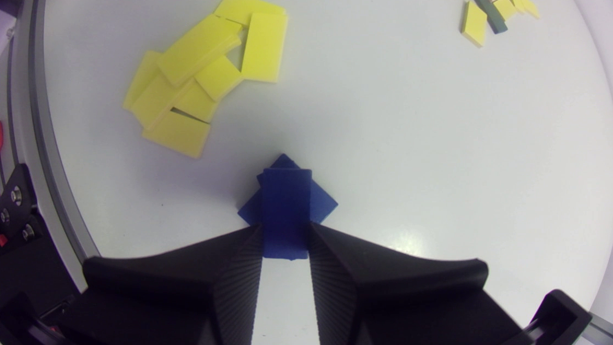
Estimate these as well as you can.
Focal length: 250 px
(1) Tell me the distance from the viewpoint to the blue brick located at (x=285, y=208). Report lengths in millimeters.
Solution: 131 mm.
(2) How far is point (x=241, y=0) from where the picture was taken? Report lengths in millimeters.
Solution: 128 mm.
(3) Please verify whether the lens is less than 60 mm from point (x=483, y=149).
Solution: No.
